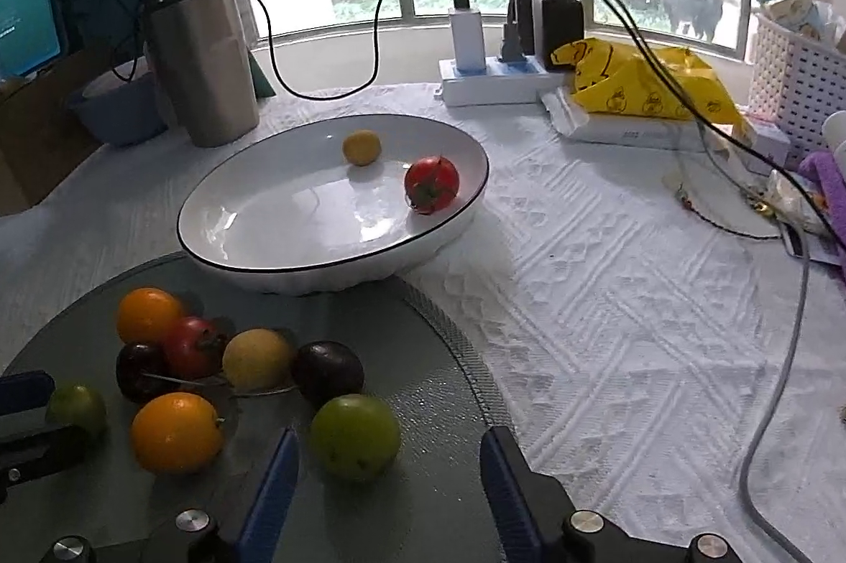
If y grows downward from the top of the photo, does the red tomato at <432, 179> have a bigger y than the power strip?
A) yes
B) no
A) yes
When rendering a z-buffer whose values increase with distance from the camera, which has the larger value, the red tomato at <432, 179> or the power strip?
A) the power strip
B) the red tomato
A) the power strip
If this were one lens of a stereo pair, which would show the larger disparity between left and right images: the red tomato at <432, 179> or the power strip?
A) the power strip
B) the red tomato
B) the red tomato
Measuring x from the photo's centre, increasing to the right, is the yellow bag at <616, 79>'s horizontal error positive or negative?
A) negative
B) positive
B) positive
